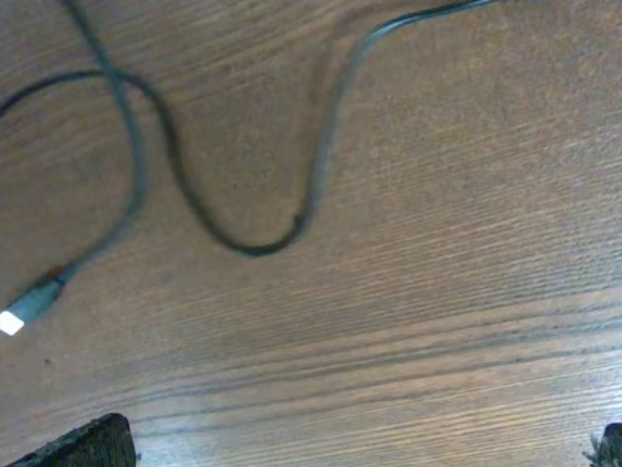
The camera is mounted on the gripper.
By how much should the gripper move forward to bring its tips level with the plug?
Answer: ~16.9 centimeters
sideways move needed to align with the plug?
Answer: Left: 18.9 centimeters
